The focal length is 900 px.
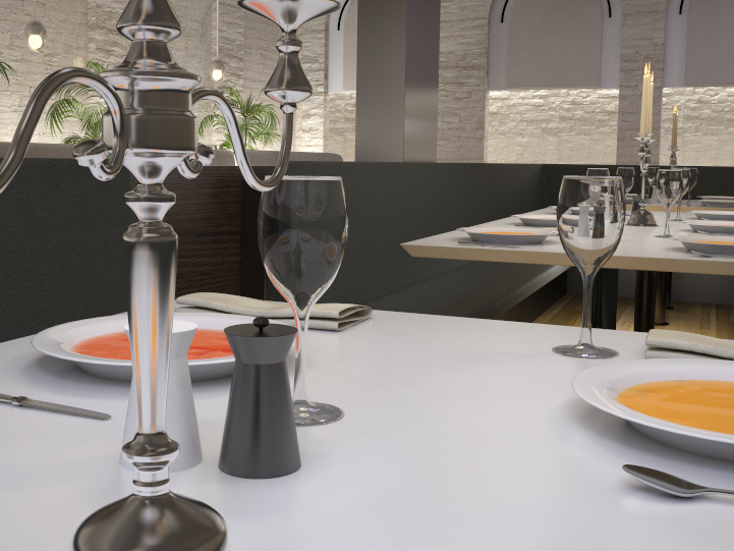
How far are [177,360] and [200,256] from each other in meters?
2.09

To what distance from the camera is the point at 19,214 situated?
1791mm

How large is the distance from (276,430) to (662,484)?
295 millimetres

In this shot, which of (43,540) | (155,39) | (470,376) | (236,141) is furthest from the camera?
(470,376)

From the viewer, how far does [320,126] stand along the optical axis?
40.7ft

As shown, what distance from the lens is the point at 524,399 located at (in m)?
0.95

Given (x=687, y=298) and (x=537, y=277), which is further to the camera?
(x=687, y=298)

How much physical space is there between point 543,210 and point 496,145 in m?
8.50

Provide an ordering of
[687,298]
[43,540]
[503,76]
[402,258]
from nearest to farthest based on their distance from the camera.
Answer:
[43,540], [402,258], [687,298], [503,76]

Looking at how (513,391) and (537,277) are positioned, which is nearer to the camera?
(513,391)

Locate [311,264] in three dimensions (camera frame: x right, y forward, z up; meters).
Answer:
(-0.05, 0.82, 0.01)

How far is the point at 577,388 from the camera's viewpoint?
87 cm

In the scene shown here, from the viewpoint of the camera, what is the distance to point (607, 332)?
4.40ft

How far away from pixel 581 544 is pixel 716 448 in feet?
0.74

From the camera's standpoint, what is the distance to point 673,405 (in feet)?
2.85

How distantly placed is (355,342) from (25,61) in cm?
694

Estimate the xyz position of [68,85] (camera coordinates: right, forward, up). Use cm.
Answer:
(-258, 764, 165)

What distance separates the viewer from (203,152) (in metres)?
0.50

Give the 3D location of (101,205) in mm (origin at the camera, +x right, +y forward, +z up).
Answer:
(-607, 2034, 160)

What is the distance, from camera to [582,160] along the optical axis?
1266cm

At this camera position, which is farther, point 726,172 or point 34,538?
point 726,172

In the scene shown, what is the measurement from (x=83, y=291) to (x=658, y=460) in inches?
58.7

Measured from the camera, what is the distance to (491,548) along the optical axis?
59cm
